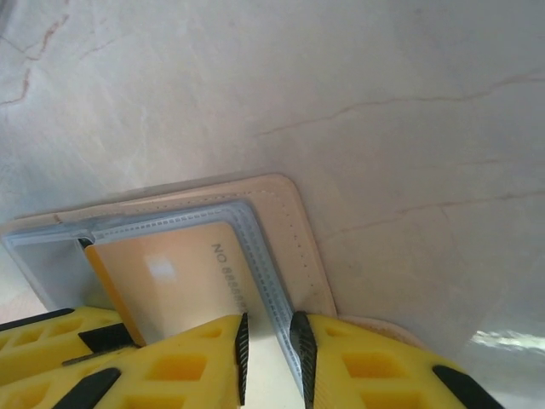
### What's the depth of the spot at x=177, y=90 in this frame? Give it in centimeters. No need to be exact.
8 cm.

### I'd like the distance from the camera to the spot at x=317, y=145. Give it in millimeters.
69 mm.

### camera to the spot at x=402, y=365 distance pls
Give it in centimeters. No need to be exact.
6 cm.

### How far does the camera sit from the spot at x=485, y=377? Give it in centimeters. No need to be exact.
8 cm.

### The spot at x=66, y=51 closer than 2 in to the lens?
No.

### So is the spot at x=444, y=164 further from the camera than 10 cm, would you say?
No.

